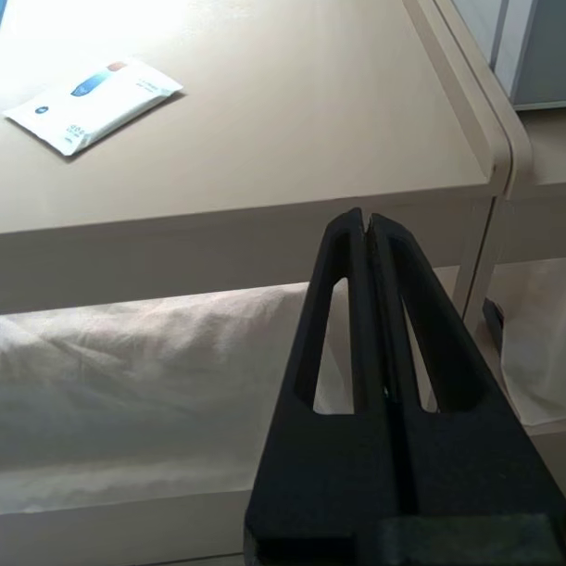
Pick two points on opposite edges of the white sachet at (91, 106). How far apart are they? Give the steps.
Real size ≈ 12.0 cm
Edges: (36, 135), (158, 71)
Size in pixels = √((158 - 36)² + (135 - 71)²) = 138 px
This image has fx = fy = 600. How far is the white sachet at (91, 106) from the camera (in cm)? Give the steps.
Depth = focal length · real size / size in pixels = 600 · 12.0 / 138 = 52.2 cm
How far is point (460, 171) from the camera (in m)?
0.453
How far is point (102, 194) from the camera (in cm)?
45.0
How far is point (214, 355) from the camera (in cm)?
75.4
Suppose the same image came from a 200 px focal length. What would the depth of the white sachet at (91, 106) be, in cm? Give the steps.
Depth = focal length · real size / size in pixels = 200 · 12.0 / 138 = 17.4 cm
